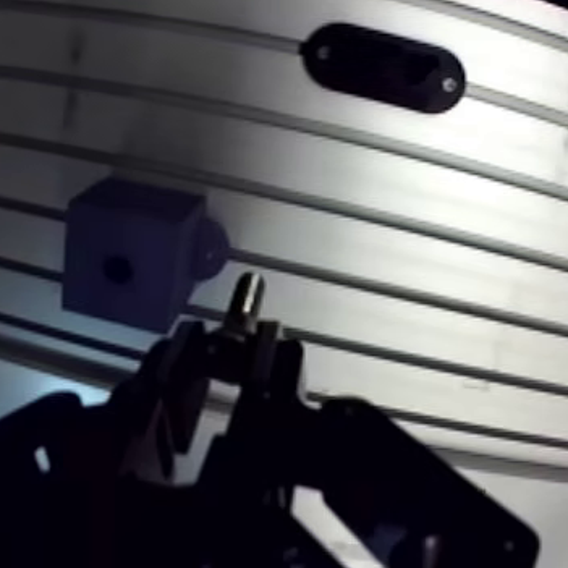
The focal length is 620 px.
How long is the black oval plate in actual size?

10.6 centimetres.

